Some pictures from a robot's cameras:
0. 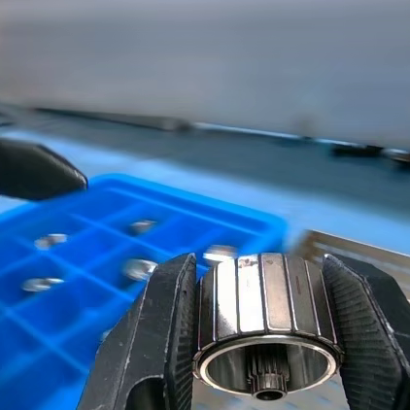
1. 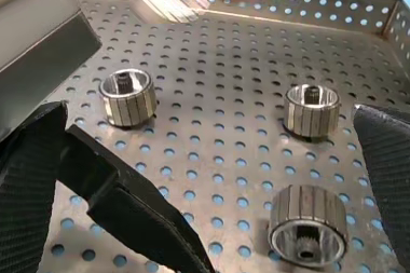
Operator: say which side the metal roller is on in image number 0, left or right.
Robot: Right
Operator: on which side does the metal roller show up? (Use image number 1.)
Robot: Left
